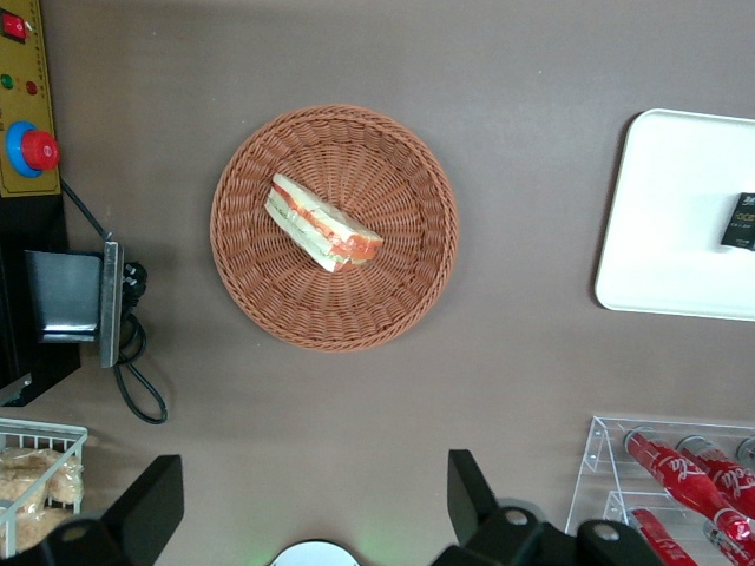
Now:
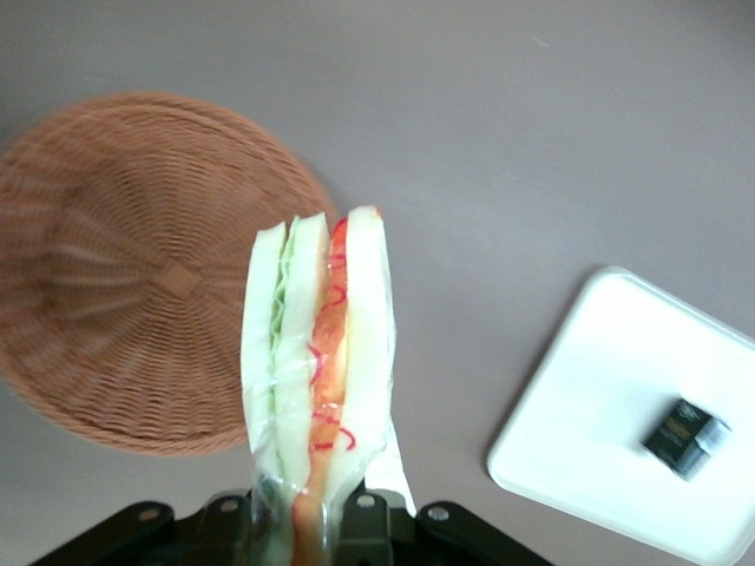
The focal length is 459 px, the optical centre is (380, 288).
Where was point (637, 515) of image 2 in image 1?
[739, 303]
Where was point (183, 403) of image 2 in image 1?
[366, 314]
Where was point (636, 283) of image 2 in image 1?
[671, 114]
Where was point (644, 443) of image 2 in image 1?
[722, 241]
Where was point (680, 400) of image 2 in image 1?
[741, 194]
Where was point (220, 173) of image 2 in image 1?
[339, 150]
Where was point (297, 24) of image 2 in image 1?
[354, 28]
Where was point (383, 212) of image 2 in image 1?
[455, 136]
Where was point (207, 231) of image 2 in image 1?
[343, 192]
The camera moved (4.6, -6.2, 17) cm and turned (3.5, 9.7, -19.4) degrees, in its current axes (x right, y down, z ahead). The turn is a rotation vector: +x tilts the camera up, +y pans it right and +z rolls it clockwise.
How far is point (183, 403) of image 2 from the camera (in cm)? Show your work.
Same point in image 1: (366, 314)
Lens distortion: small
Without the rotation = (366, 314) rotated by (-3.5, -9.7, 19.4) degrees = (275, 323)
Shift in x = 275 − 183 = 92 px
Pixels from centre = 275 − 380 = -105 px
Depth = (focal length × move right − pixels from centre × move ahead) ÷ shift = (459 × 4.6 − (-105) × 17) ÷ 92 = (2111.4 − (-1785)) ÷ 92 = 3896.4 ÷ 92 = 42.4 cm
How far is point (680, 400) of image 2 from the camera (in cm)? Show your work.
Same point in image 1: (741, 194)
Lens distortion: small
Without the rotation = (741, 194) rotated by (-3.5, -9.7, 19.4) degrees = (634, 330)
Shift in y = 330 − 400 = -70 px
Pixels from centre = 330 − 288 = 42 px
Depth = (focal length × move down − pixels from centre × move ahead) ÷ shift = (459 × (-6.2) − 42 × 17) ÷ (-70) = (-2845.8 − 714) ÷ (-70) = -3559.8 ÷ (-70) = 50.9 cm
